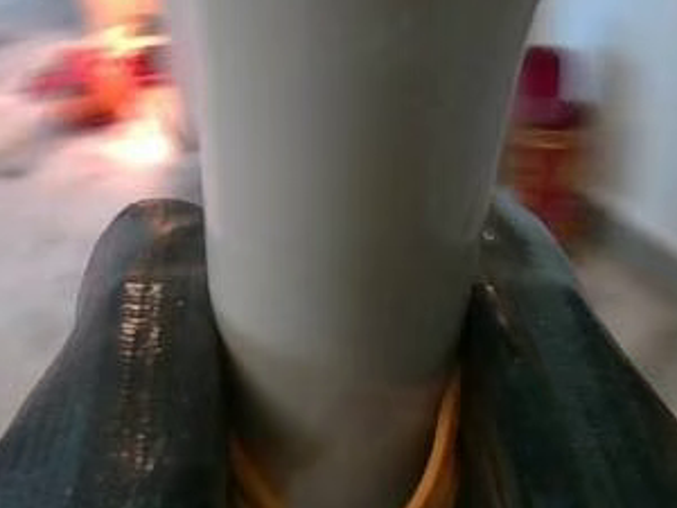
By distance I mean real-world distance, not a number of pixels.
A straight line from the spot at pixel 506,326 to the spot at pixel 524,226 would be 1.5 cm long.
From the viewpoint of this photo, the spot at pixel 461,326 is 7.5 cm away.
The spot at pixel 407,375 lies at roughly 7.1 cm from the camera.
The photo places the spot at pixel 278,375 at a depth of 7.0 cm.
